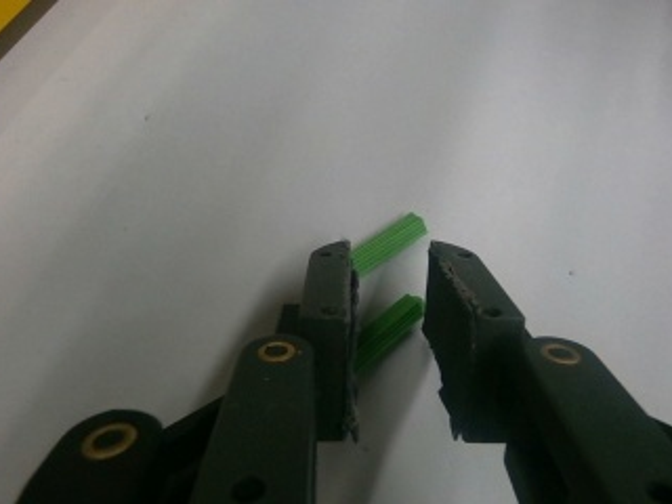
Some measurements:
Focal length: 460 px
The point at <479, 353> closer than 0.1 m to the lens? Return a boolean. Answer: True
depth of the point at <11, 437> Answer: Roughly 0.098 m.
How far away from the viewer does the point at <198, 255> sit? Answer: Roughly 0.119 m.
Along the viewing direction, how far away is the point at <486, 89>? Answer: Roughly 0.153 m.
Does the point at <593, 280> fall at a range of less than 0.06 m from the camera? Return a boolean. Answer: False
What's the range from the camera to the point at <181, 129>? Answer: Roughly 0.133 m.
Distance of the point at <599, 253> from the lens? Answer: Roughly 0.132 m.
Find the distance between the point at <181, 129> and the point at <198, 255>. Answer: Roughly 0.040 m.
